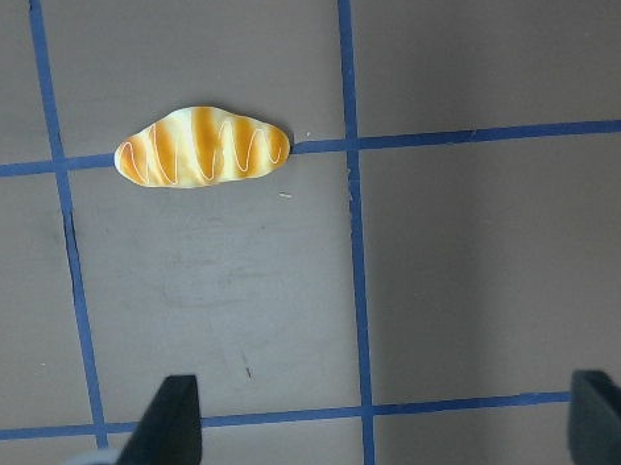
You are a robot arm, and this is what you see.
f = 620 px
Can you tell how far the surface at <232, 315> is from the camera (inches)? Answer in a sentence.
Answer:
The distance from the camera to the surface at <232, 315> is 21.0 in.
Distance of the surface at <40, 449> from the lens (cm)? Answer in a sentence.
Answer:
The camera is separated from the surface at <40, 449> by 56.5 cm.
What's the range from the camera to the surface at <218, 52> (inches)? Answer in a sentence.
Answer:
The range from the camera to the surface at <218, 52> is 19.2 in.
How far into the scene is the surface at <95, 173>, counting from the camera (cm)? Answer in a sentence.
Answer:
In this image, the depth of the surface at <95, 173> is roughly 51.1 cm.
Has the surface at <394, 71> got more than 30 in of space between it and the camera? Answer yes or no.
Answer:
no
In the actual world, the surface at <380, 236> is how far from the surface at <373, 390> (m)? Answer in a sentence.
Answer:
From the surface at <380, 236> to the surface at <373, 390> it is 0.140 m.
